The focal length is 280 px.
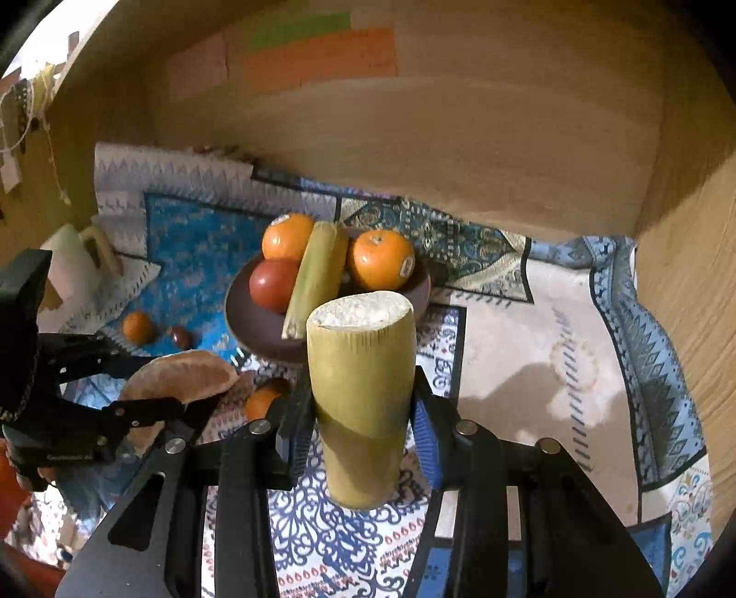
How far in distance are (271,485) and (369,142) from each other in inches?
13.43

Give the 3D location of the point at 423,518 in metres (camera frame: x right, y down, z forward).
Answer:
(0.036, 0.120, 0.125)

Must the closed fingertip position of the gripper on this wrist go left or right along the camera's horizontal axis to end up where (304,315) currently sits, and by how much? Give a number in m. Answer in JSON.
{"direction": "left", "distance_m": 0.042}

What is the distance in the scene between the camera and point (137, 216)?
28.9cm

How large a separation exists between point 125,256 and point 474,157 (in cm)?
50.5

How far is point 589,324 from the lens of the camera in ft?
0.720

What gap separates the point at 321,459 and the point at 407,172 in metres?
0.309

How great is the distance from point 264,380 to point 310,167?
28.2 centimetres

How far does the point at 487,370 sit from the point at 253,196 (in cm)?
32.6

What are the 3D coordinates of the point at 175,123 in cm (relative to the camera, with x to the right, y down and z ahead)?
(-33.0, -32.4, 34.7)

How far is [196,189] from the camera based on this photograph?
0.930 feet

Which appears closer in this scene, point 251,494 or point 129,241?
point 251,494

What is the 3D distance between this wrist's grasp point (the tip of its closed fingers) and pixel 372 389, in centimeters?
4.5

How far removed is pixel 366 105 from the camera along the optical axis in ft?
0.876

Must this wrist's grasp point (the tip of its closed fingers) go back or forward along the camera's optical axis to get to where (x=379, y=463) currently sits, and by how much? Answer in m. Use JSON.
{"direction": "back", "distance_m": 0.028}

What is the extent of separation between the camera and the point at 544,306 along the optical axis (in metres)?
0.248

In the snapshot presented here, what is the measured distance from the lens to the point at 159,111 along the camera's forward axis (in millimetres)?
331

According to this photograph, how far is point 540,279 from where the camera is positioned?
0.282 meters

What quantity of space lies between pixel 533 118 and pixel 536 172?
0.208ft

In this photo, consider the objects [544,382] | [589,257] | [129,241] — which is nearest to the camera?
[544,382]

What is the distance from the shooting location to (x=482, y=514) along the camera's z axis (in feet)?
0.143

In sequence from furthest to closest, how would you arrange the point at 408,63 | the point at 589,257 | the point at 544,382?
1. the point at 589,257
2. the point at 408,63
3. the point at 544,382

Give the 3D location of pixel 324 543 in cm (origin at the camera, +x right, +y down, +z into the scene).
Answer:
(-2.1, 13.5, 11.9)

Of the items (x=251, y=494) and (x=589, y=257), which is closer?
(x=251, y=494)

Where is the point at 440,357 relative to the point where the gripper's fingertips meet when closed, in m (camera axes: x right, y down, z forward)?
(0.062, 0.005, 0.087)

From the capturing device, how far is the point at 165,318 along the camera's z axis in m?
0.273

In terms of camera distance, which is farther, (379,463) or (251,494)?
(379,463)
